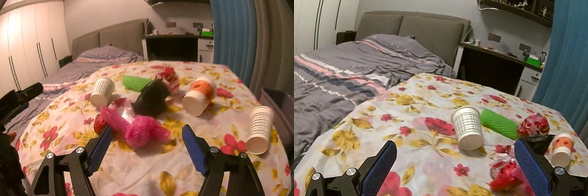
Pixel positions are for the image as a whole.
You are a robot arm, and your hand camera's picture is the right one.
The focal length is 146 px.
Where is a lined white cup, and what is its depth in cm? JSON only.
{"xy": [468, 128], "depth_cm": 28.4}
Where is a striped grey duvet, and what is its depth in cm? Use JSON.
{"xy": [337, 83], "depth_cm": 61.0}
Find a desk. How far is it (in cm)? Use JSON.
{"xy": [493, 63], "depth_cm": 162.5}
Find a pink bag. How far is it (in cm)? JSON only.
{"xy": [507, 178], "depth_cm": 19.8}
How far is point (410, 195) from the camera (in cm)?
17.3
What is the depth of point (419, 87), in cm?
53.7
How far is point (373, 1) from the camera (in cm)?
185.0
